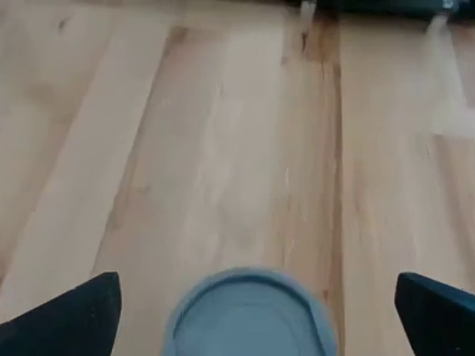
- The smaller grey-topped tin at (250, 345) within 0.08 m of the fingers' ends?
- Yes.
